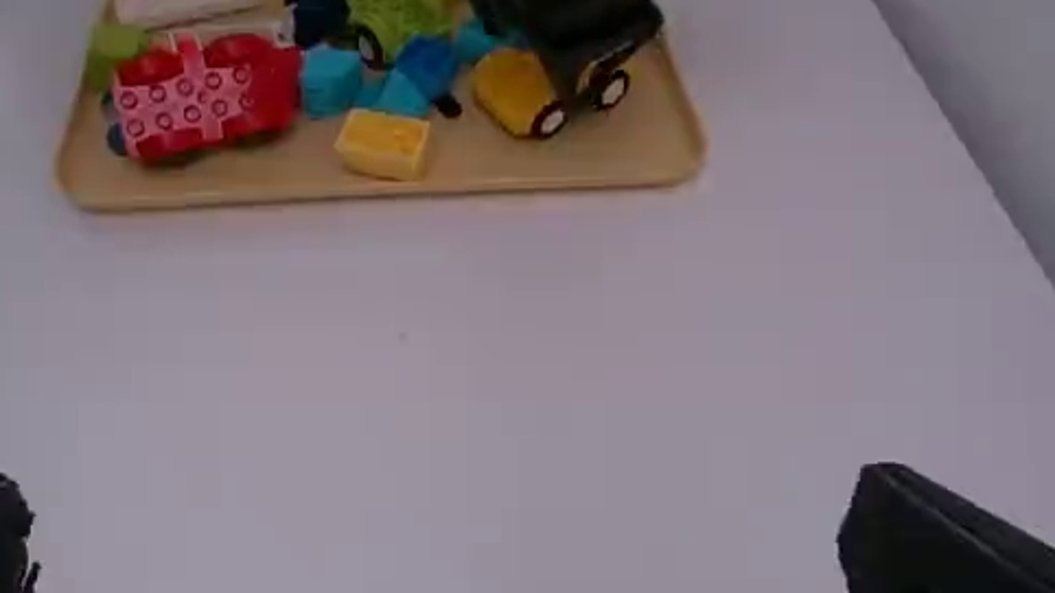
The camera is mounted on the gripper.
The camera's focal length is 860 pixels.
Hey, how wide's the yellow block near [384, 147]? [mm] approximately 51mm
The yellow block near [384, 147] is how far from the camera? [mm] approximately 483mm
